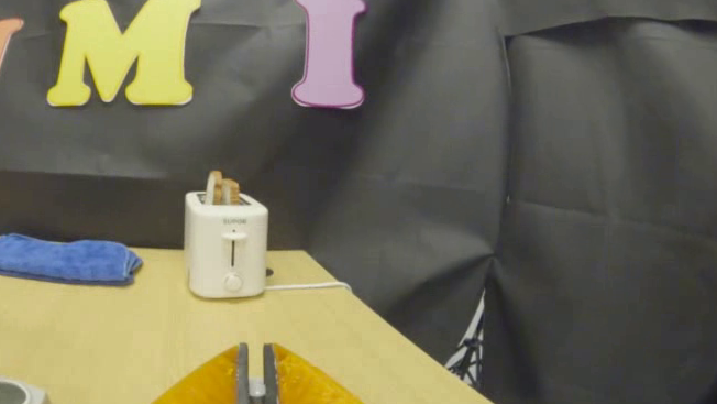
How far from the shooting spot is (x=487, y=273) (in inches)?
33.52

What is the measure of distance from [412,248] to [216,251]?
0.476m

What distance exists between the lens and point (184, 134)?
711 millimetres

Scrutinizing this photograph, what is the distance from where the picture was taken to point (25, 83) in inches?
21.45

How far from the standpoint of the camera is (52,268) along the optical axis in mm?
472

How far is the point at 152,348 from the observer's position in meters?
0.366

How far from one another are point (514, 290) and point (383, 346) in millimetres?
435

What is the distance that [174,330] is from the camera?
1.401ft

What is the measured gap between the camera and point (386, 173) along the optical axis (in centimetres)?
84.0

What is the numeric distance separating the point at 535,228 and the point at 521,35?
479 millimetres

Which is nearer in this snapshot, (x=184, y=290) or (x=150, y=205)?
(x=184, y=290)

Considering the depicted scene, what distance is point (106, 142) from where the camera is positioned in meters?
0.658

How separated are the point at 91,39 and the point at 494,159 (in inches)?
39.03

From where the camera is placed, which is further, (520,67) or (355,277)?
(355,277)

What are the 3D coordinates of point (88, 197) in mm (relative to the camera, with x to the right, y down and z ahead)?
(-606, -18, 663)

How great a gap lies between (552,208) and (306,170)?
1.813 ft

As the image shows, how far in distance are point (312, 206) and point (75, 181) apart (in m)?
0.569

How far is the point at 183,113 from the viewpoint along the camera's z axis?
27.79 inches

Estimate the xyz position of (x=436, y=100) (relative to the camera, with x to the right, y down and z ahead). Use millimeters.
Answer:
(189, -257, 796)

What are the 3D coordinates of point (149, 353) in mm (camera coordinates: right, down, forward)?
(-240, 212, 349)

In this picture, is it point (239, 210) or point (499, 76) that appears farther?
point (499, 76)
